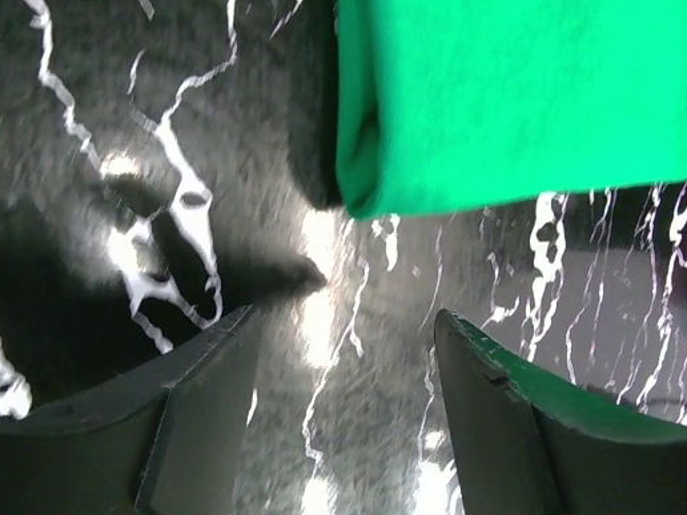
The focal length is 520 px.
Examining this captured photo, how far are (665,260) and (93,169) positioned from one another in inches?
11.99

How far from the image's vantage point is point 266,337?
0.518ft

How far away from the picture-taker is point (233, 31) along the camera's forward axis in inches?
5.32

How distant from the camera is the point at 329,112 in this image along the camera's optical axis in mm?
156

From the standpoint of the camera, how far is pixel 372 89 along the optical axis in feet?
0.478

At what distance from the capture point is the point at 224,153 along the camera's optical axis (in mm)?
140

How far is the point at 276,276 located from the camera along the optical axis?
0.156 meters

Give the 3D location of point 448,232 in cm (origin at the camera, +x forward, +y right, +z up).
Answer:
(19.3, 3.9, 0.9)

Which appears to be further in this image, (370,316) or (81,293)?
(370,316)

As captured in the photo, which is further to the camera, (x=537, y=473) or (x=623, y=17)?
(x=623, y=17)

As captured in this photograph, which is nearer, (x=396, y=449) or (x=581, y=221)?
(x=396, y=449)

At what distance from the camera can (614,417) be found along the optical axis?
7.2 centimetres

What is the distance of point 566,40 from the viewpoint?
177 mm

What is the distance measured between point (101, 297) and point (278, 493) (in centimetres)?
8.9

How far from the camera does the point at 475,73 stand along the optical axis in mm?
155

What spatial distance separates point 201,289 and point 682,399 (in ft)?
1.177

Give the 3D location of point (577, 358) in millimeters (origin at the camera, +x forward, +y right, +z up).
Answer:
(263, 120, -52)

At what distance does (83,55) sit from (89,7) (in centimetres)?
1.1

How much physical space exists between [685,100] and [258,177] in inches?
8.42

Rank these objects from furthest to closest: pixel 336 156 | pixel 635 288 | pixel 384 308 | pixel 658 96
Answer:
pixel 635 288 > pixel 658 96 > pixel 384 308 > pixel 336 156

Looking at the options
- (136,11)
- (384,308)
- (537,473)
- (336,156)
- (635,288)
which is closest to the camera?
(537,473)

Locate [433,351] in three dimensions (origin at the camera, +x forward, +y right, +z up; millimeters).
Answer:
(201, 35, -37)

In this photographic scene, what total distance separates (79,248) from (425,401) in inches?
5.41
